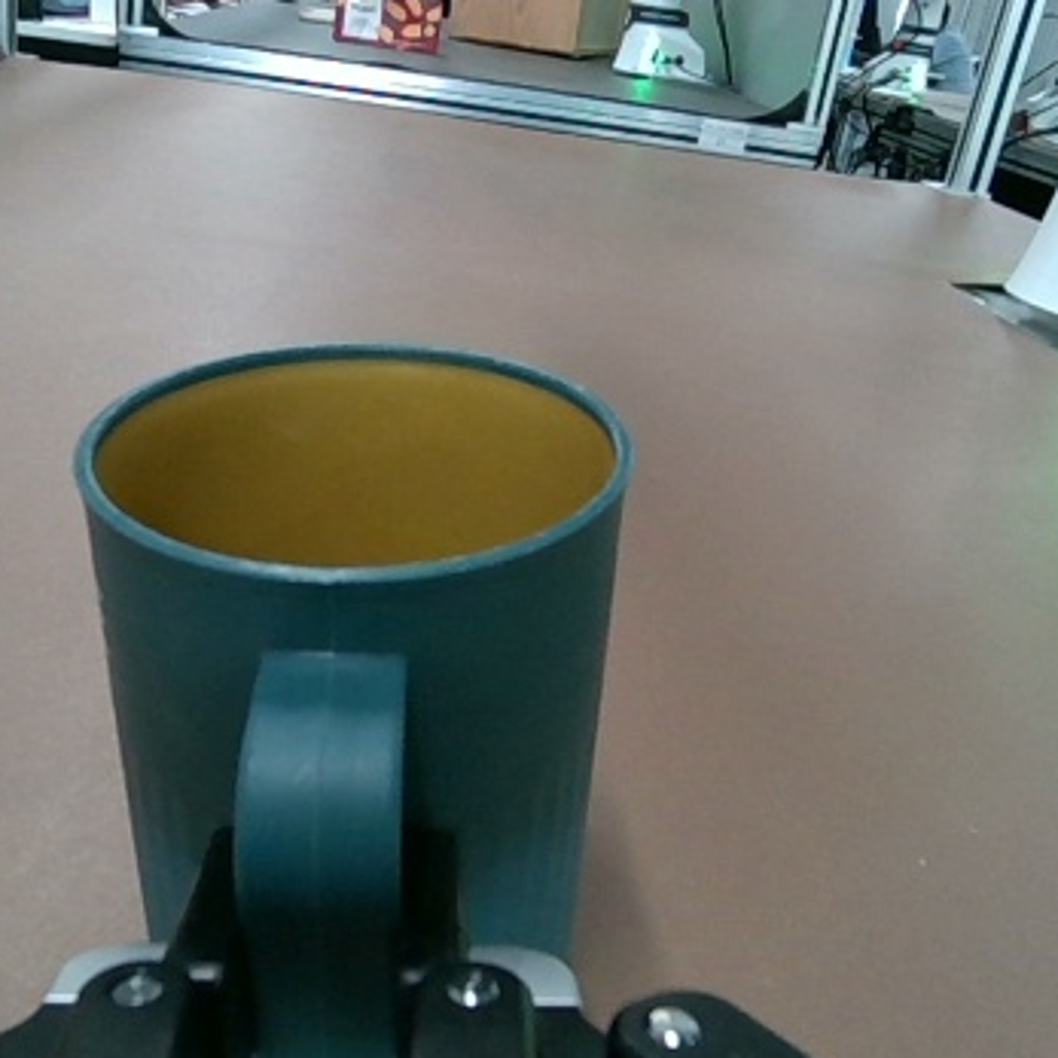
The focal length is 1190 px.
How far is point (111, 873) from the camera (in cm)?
22.0
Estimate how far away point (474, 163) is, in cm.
108.5
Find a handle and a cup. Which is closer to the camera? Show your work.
Handle: pixel (318, 797), depth ≈ 12.3 cm
Cup: pixel (352, 544), depth ≈ 20.8 cm
Compare the depths: 12.3 < 20.8
Closer to the camera: handle
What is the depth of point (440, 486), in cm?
20.5
